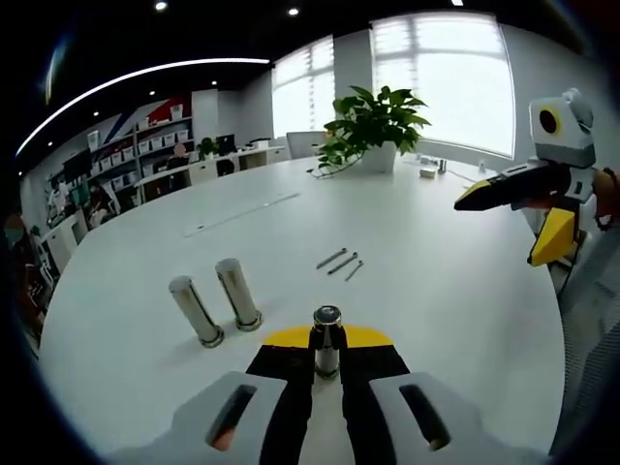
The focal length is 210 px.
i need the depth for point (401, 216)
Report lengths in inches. 14.6 inches
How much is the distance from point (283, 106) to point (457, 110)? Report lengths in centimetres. 334.1 centimetres
